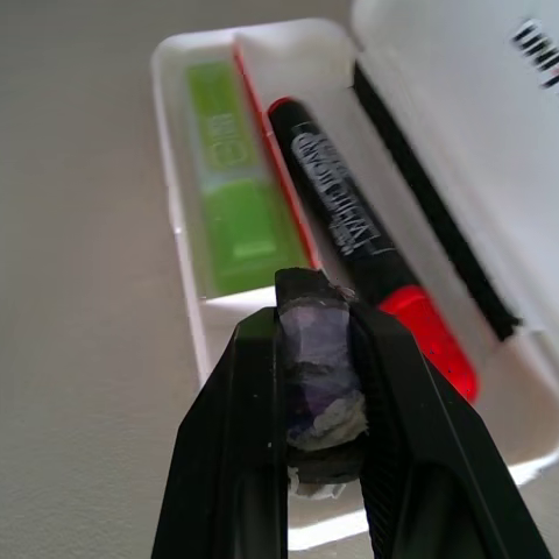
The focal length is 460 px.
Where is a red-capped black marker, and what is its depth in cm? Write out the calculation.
Pixel: (380, 273)
Endpoints: (345, 268), (391, 240)
Size in the image = √((391 − 345)² + (268 − 240)²) = 54 px
Actual size ≈ 1.6 cm
Depth = focal length × actual size ÷ size in the image = 460 × 1.6 ÷ 54 = 13.6 cm
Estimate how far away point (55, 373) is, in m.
0.141
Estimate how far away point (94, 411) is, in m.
0.135
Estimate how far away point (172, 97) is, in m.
0.189
